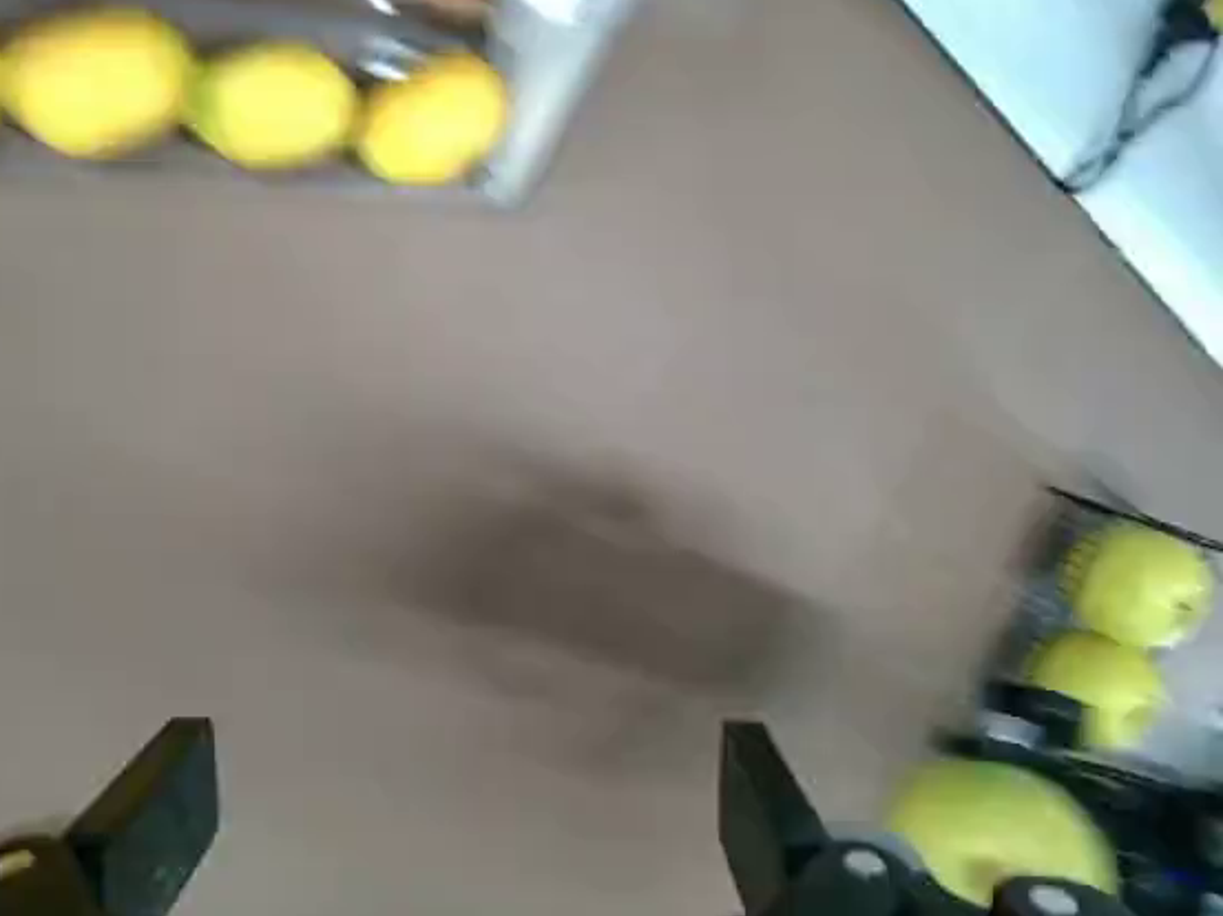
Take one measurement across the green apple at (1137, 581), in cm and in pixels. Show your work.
Actual span: about 10.4 cm
Edges: (1117, 640), (1156, 531)
Apparent span = sqrt((1156 - 1117)^2 + (640 - 531)^2) = 116 px
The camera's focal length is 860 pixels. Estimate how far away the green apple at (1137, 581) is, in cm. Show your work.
Distance from the camera = focal length * actual span / apparent span = 860 * 10.4 / 116 = 77.1 cm
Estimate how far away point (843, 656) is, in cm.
76.2
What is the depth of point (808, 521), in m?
0.691
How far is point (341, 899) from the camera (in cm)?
61.7
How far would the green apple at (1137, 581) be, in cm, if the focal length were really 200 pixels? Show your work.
Distance from the camera = focal length * actual span / apparent span = 200 * 10.4 / 116 = 17.9 cm
